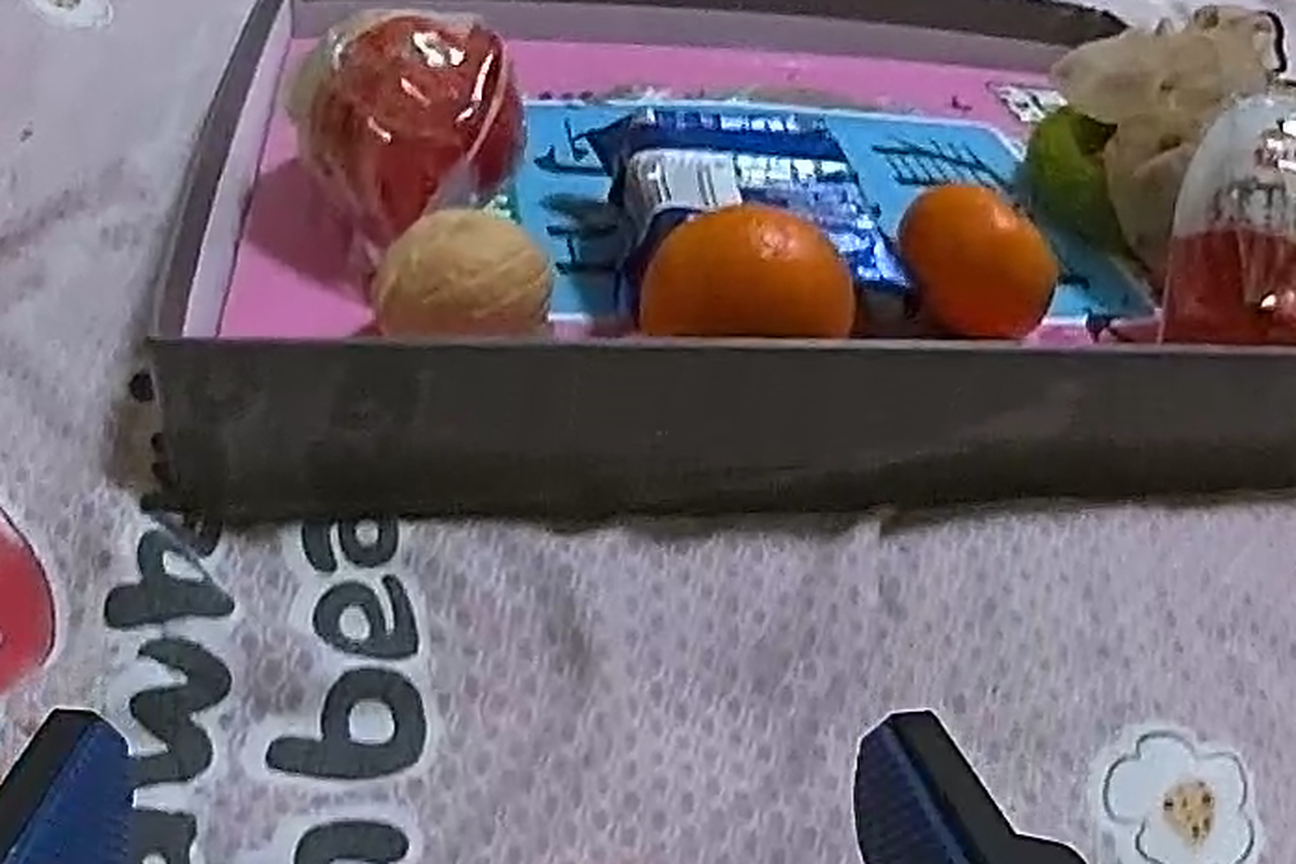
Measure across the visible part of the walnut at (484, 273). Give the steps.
Actual size ≈ 3.2 cm
Opposite edges: (376, 273), (553, 273)
Size in pixels = 553 − 376 = 177 px
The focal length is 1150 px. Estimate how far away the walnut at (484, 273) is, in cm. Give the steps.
Depth = focal length × actual size ÷ size in pixels = 1150 × 3.2 ÷ 177 = 20.8 cm
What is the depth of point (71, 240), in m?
0.265
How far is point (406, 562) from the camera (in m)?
0.190
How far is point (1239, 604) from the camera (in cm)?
18.9
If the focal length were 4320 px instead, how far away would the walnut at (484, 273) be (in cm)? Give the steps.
Depth = focal length × actual size ÷ size in pixels = 4320 × 3.2 ÷ 177 = 78.1 cm
